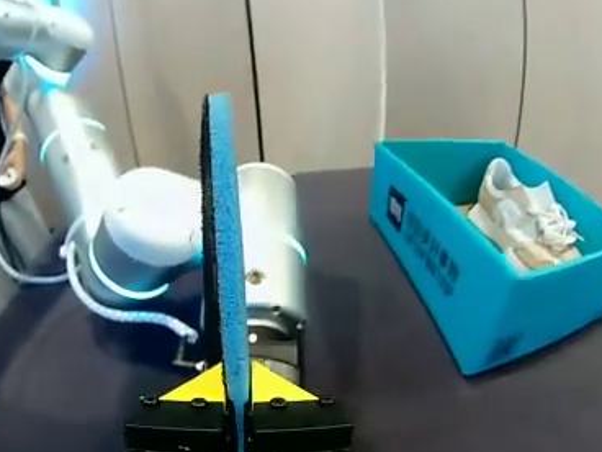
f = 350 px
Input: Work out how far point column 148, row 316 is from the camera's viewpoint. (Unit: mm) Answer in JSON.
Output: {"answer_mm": 309}
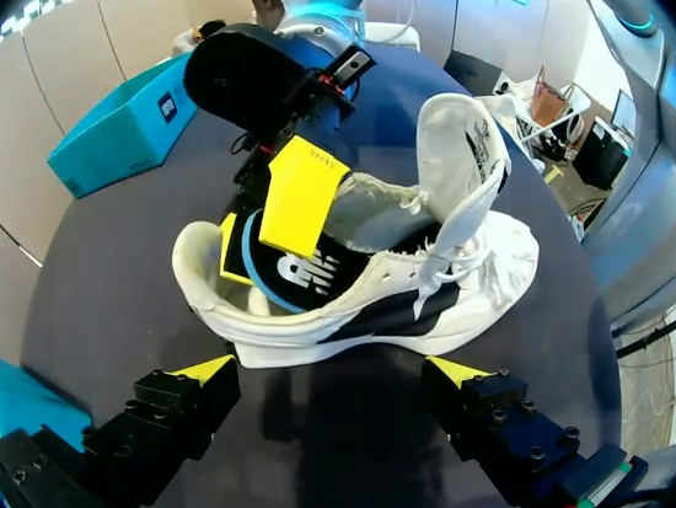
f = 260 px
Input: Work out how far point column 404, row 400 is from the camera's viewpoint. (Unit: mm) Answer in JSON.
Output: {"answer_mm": 177}
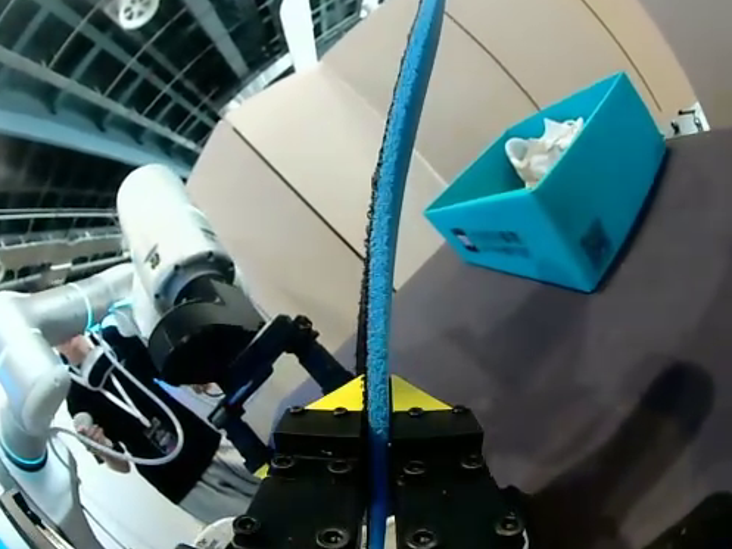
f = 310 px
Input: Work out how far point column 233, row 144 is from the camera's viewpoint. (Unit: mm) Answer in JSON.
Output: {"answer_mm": 1442}
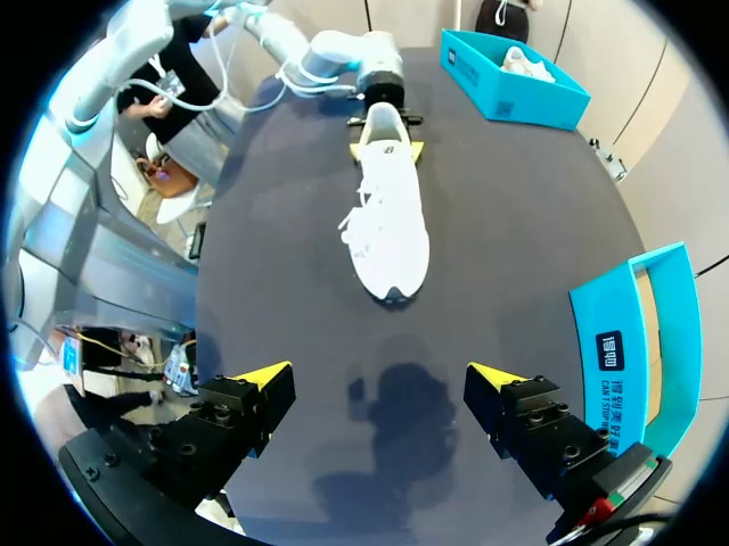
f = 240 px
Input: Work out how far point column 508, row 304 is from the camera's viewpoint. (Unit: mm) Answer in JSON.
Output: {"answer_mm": 305}
